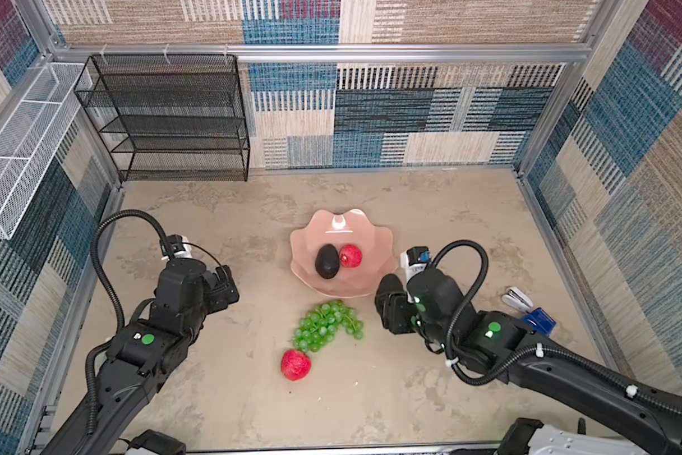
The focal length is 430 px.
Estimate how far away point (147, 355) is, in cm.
53.4
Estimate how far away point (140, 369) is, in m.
0.52
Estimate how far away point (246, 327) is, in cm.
93.5
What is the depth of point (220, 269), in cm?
72.8
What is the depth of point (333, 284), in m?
0.97
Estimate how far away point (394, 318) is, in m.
0.71
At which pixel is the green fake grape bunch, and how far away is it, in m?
(319, 325), 0.888 m
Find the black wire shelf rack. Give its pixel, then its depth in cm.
(158, 122), 114.1 cm
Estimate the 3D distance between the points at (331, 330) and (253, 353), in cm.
17.3
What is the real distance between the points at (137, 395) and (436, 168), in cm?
103.5
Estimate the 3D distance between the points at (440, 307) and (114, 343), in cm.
44.0
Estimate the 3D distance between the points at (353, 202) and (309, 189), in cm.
13.0
